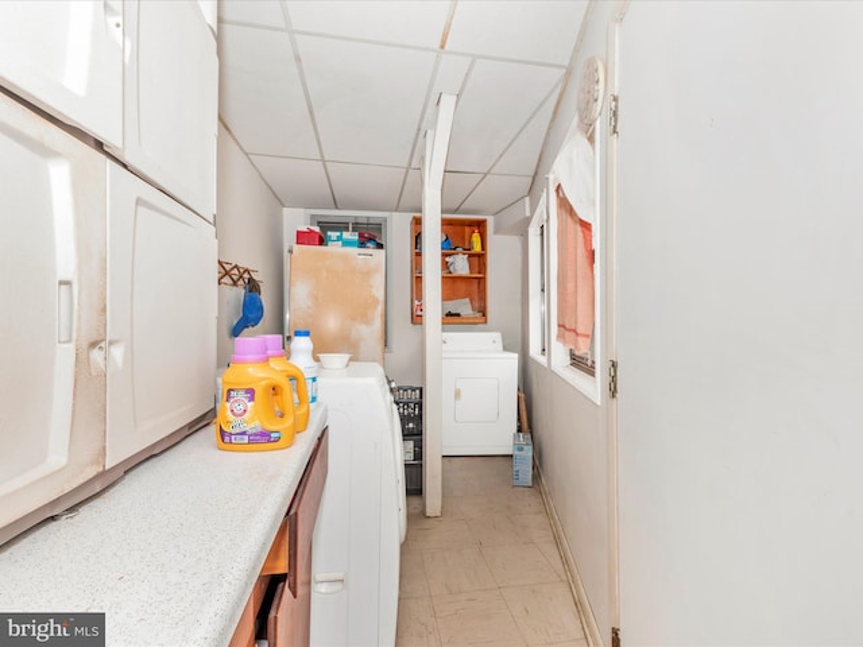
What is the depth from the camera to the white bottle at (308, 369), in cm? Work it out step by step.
Edges: (295, 329), (312, 405)
Real size across the view ≈ 25.0 cm
Size in pixels = sqrt((312 - 295)^2 + (405 - 329)^2) = 78 px
Focal length ≈ 380 px
Depth = focal length * real size / size in pixels = 380 * 25.0 / 78 = 121.8 cm
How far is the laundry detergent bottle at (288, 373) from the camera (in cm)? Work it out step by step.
Edges: (269, 334), (306, 429)
Real size across the view ≈ 26.0 cm
Size in pixels = sqrt((306 - 269)^2 + (429 - 334)^2) = 102 px
Depth = focal length * real size / size in pixels = 380 * 26.0 / 102 = 96.9 cm
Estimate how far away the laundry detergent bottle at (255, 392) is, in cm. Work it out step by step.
Edges: (253, 336), (253, 452)
Real size across the view ≈ 25.6 cm
Size in pixels = 452 - 336 = 116 px
Depth = focal length * real size / size in pixels = 380 * 25.6 / 116 = 83.9 cm
